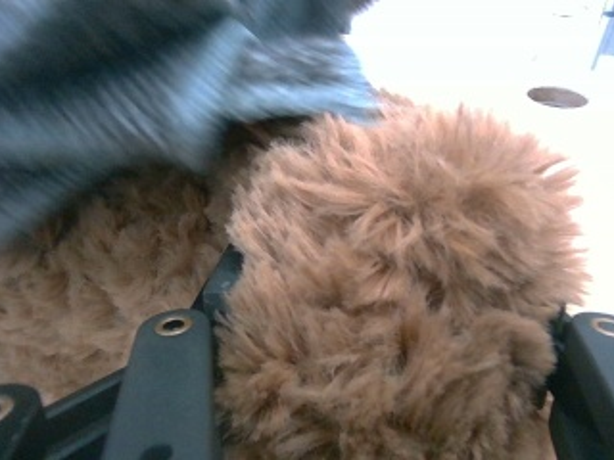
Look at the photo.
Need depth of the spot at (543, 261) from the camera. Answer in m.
It's about 0.069 meters away.
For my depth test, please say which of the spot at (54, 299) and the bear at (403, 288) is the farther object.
The spot at (54, 299) is the more distant one.
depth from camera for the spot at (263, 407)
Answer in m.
Maybe 0.067 meters.
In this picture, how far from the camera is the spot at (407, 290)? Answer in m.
0.067 meters, roughly.
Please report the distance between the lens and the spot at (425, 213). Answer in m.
Somewhere near 0.070 meters.
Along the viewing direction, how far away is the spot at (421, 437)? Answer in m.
The spot at (421, 437) sits about 0.063 meters away.
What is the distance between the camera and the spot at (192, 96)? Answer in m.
Approximately 0.079 meters.
